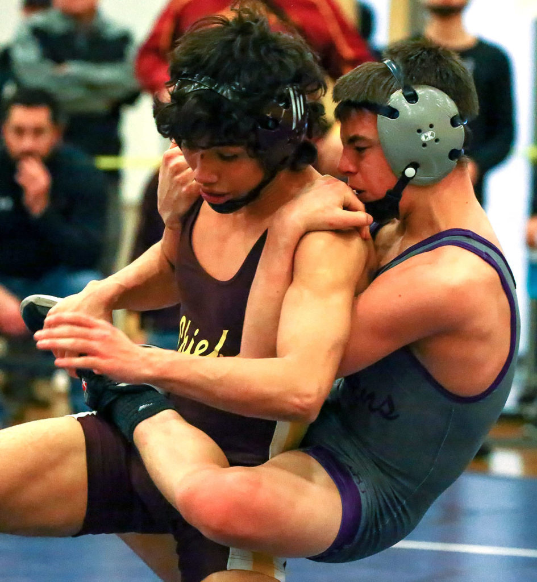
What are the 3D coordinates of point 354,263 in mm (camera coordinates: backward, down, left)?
(-5121, -63, -197)

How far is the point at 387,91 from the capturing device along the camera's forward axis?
523 centimetres

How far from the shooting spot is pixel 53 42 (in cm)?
1220

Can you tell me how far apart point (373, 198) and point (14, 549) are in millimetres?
2932

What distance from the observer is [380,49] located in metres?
12.3

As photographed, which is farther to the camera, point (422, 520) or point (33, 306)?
point (422, 520)

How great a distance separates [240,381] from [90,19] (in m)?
7.57

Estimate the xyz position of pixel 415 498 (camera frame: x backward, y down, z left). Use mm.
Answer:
(-5430, 507, -358)

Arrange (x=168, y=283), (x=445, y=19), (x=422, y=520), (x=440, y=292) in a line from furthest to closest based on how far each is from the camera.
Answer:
(x=445, y=19), (x=422, y=520), (x=168, y=283), (x=440, y=292)

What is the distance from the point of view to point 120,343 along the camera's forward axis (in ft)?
16.0

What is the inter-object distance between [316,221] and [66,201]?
6.42 meters

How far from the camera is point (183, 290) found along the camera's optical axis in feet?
18.8

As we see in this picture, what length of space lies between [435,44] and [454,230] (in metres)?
0.52

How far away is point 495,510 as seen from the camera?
29.6 feet

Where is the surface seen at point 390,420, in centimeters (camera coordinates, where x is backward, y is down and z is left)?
(-533, 31, -29)

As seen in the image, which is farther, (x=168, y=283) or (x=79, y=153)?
(x=79, y=153)

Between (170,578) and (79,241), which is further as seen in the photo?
(79,241)

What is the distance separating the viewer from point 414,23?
539 inches

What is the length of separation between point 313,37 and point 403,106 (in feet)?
12.6

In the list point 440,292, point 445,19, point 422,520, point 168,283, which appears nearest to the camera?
point 440,292

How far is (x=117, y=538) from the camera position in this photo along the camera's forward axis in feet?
27.2

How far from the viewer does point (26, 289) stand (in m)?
11.4

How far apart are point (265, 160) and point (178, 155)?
2.45 feet
